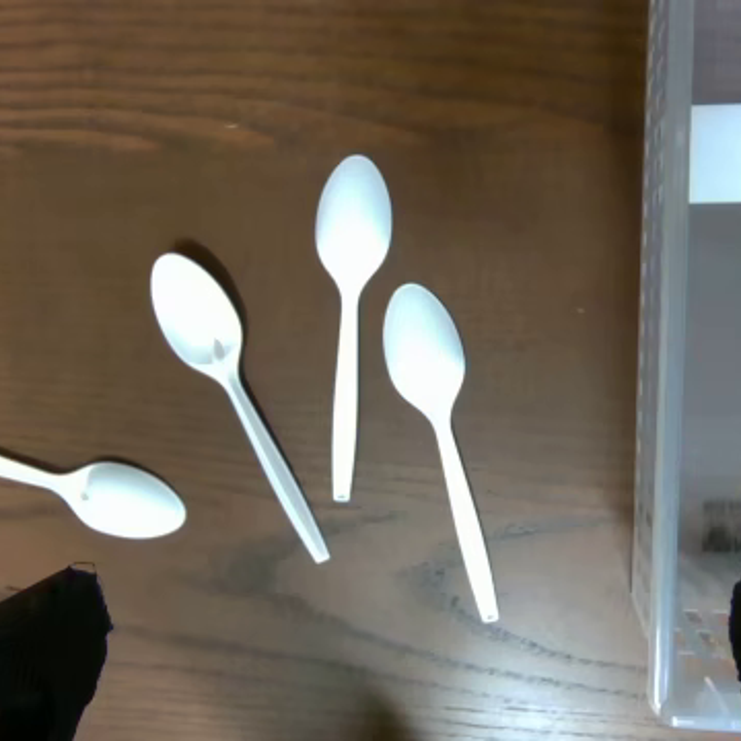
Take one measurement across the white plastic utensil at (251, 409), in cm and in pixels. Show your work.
Real span ≈ 13.8 cm
Opposite edges: (161, 258), (306, 500)
Apparent span = √((306 - 161)² + (500 - 258)²) = 282 px
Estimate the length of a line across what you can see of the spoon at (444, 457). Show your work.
Real span ≈ 15.2 cm
Opposite edges: (410, 285), (471, 590)
Apparent span = √((471 - 410)² + (590 - 285)²) = 311 px
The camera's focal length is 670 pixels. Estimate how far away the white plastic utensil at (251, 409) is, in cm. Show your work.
Distance = focal length · real span / apparent span = 670 · 13.8 / 282 = 32.8 cm
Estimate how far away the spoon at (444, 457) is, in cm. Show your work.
Distance = focal length · real span / apparent span = 670 · 15.2 / 311 = 32.7 cm
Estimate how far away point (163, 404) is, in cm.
34.0
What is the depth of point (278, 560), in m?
0.337
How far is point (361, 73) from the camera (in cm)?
32.4
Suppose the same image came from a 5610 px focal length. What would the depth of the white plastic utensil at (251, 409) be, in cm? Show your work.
Distance = focal length · real span / apparent span = 5610 · 13.8 / 282 = 274.5 cm
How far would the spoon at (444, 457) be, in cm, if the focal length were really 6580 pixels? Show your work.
Distance = focal length · real span / apparent span = 6580 · 15.2 / 311 = 321.6 cm
